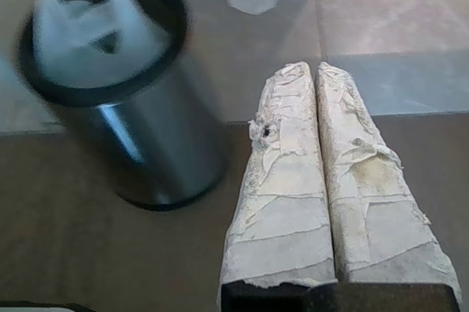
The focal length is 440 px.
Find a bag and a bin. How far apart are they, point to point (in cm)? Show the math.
Bag: pixel (101, 41), depth ≈ 55.7 cm
Bin: pixel (142, 120), depth ≈ 52.4 cm
Offset across the image ≈ 11.8 cm
Depth offset = 55.7 - 52.4 = 3.3 cm
Distance = √(offset across the image² + depth offset²) = √(11.8² + 3.3²) = 12.3 cm
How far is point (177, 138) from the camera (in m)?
0.597
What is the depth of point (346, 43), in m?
0.925
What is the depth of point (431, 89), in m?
0.864
